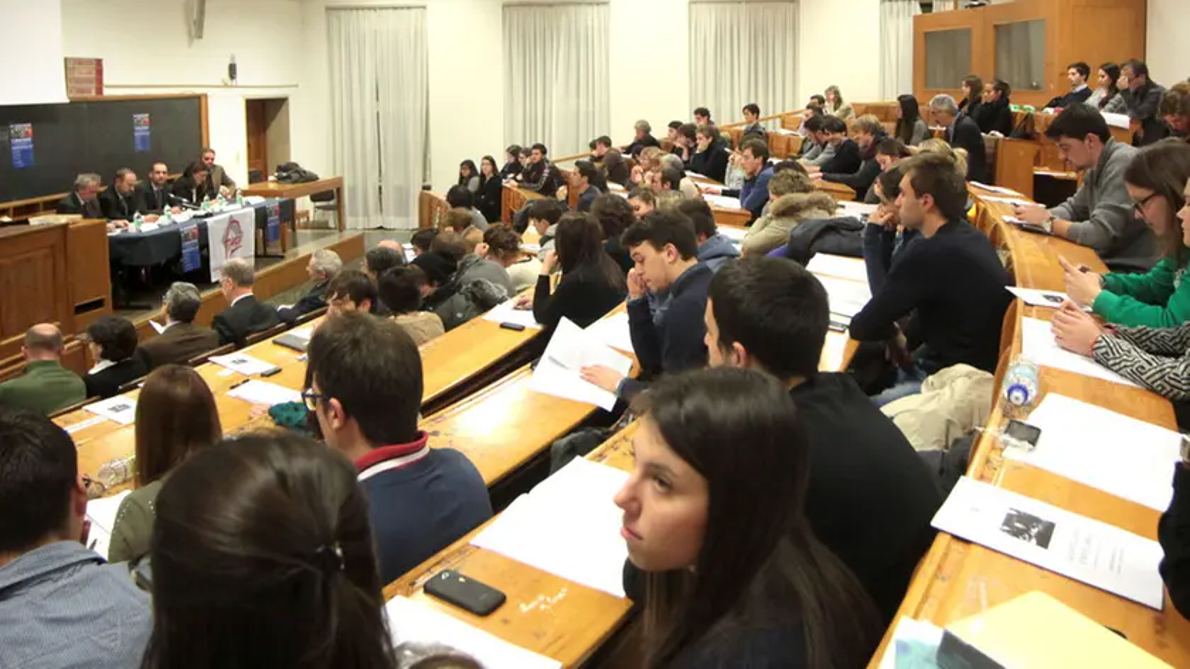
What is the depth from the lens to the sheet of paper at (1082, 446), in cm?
223.2
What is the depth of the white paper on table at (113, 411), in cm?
434.0
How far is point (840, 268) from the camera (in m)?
4.826
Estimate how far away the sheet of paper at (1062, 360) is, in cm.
287.1
